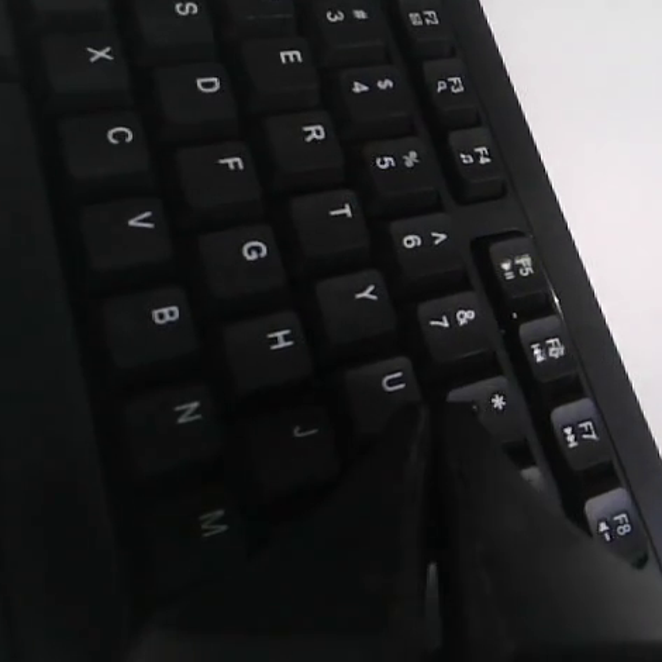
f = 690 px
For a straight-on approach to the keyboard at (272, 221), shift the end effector 3.3 cm to the left and 3.8 cm up.
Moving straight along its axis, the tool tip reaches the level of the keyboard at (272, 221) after 3.9 cm.
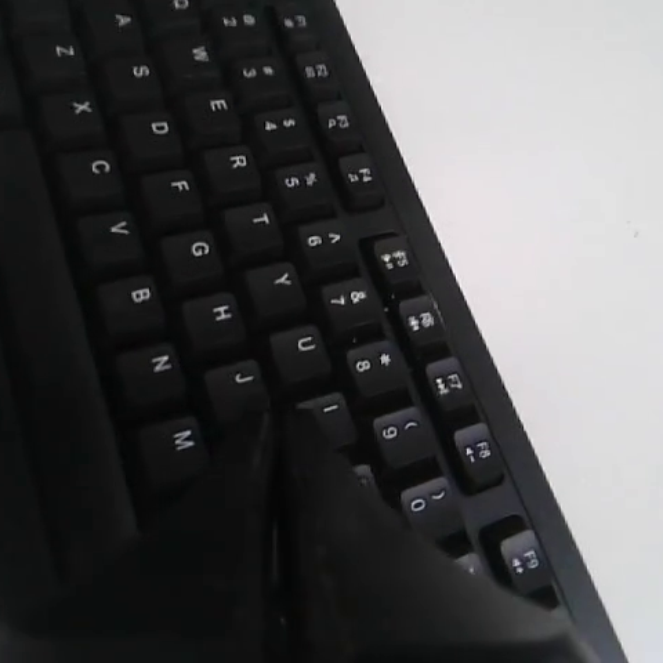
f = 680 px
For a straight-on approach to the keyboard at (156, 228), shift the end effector 3.0 cm to the left and 2.9 cm up.
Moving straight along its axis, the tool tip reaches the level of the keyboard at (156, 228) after 7.6 cm.
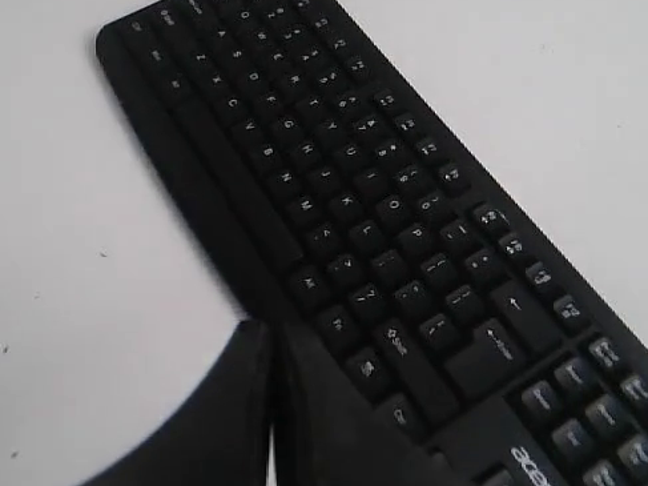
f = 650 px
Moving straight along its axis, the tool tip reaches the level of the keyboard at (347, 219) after 21.1 cm.
